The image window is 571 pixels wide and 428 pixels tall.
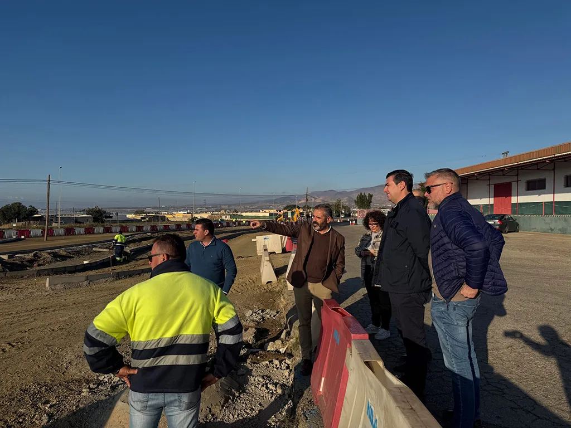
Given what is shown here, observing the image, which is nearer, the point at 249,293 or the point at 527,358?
the point at 527,358

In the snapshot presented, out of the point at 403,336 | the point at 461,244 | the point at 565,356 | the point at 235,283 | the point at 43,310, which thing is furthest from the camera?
the point at 235,283

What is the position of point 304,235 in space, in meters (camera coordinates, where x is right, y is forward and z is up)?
(0.24, 4.50, -0.27)

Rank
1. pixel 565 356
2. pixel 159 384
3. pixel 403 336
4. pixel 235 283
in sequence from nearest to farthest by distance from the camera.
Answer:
pixel 159 384 < pixel 403 336 < pixel 565 356 < pixel 235 283

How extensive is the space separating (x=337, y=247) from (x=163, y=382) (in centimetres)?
284

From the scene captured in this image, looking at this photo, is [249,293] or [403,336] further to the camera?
[249,293]

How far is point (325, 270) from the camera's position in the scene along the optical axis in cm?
449

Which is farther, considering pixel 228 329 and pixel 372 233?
pixel 372 233

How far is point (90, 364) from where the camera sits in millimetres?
2131

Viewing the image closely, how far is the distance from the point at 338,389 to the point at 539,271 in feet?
35.9

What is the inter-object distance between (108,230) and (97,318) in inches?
1807

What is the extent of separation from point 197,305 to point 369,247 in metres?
3.82

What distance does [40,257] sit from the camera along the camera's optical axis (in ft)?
63.1

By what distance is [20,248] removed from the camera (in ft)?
81.8

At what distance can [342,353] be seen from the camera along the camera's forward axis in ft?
10.3

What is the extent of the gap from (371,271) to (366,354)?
316 cm

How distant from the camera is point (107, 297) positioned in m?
9.98

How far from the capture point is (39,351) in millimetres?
5996

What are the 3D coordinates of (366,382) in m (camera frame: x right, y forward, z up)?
(0.54, 2.40, -1.12)

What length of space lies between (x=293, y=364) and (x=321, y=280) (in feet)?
4.69

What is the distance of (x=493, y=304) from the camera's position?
22.6 ft

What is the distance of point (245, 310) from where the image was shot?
8.33 m

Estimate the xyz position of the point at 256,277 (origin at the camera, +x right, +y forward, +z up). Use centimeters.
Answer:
(-99, 1247, -219)
